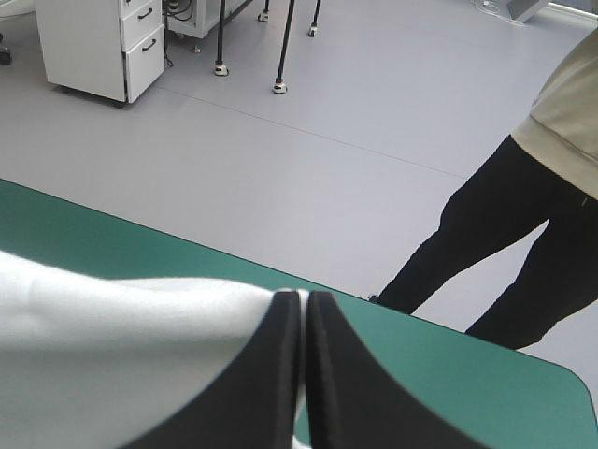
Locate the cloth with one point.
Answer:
(112, 365)

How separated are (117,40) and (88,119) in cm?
36.5

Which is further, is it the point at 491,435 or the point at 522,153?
the point at 522,153

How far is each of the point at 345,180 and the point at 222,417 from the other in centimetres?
197.0

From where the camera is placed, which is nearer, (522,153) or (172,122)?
(522,153)

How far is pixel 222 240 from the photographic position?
1.622 metres

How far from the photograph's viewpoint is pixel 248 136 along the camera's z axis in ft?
7.054

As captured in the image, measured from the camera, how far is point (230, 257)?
651 millimetres

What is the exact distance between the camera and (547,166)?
859mm

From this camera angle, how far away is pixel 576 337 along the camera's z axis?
167.5 centimetres

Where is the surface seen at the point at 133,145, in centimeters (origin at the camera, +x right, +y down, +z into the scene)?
(-69.0, -24.0, 194.4)

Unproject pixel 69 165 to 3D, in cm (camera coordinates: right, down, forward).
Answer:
(-87.7, -14.5, 178.8)

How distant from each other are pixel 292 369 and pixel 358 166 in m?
2.057

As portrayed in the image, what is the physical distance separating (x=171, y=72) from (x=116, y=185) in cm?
96.1

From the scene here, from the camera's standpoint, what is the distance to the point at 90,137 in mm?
1938

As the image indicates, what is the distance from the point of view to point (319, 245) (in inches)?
66.40

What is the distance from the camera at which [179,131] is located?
208.3 cm

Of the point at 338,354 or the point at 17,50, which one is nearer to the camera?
the point at 338,354
